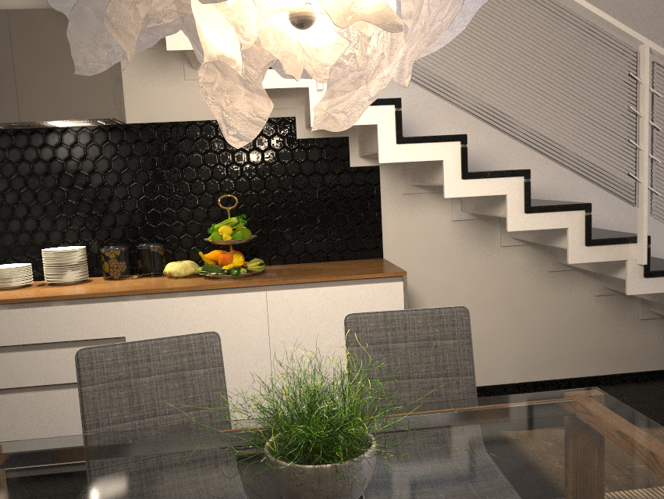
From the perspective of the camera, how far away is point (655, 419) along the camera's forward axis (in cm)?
366

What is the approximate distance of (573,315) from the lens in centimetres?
421

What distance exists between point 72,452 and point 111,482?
0.83ft

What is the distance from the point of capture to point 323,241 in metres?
3.97

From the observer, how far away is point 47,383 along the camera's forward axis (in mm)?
3274

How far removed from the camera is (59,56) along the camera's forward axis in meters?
3.38

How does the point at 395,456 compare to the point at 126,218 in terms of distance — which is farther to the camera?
the point at 126,218

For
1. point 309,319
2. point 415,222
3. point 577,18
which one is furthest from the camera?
point 415,222

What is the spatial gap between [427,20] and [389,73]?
4.9 inches

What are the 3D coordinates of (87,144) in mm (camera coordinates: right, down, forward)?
(-1319, -564, 3759)

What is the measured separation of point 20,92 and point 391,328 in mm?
2251

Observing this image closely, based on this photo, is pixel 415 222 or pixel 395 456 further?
pixel 415 222

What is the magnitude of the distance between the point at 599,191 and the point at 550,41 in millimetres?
1395

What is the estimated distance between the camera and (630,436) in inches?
65.5

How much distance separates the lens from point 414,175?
387 cm

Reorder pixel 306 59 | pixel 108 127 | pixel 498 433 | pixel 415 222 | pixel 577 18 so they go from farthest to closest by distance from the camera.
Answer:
pixel 415 222 > pixel 108 127 > pixel 577 18 > pixel 498 433 > pixel 306 59

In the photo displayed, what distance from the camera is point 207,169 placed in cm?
385

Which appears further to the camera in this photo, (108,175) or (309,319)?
(108,175)

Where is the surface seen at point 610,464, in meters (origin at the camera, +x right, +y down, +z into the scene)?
(0.62, 0.48, 1.51)

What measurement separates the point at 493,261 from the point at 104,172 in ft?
7.49

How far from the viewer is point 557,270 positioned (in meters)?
4.15

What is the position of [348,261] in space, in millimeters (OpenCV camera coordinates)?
(94, 68, 3965)

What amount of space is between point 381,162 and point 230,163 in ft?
3.65
